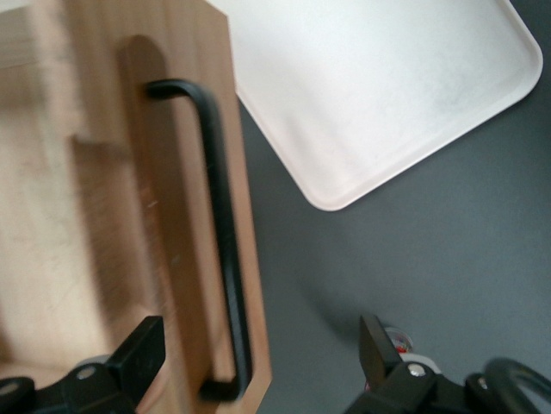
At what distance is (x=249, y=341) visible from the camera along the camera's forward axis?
0.181 m

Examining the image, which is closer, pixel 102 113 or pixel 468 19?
pixel 102 113

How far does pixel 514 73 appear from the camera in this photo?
1.044 ft

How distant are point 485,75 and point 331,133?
0.163m

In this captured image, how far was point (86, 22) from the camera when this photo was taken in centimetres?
13.7

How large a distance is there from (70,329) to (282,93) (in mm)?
315

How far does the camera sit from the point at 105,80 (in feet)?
0.476

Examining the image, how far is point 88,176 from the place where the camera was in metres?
0.137

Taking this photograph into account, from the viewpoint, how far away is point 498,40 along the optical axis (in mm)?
316

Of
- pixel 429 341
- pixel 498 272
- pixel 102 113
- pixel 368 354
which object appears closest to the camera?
pixel 368 354

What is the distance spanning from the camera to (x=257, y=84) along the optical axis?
0.402 m

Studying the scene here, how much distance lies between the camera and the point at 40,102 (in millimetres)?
203

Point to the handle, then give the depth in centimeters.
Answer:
[222,250], 16.9 centimeters

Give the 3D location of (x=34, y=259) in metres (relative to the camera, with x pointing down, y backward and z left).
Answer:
(0.038, -0.242, 0.180)

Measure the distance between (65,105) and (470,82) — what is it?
35.3 centimetres

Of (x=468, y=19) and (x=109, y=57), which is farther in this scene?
(x=468, y=19)

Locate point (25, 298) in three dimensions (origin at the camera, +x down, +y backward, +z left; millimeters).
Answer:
(72, -258, 199)

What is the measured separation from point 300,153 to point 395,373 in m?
0.331
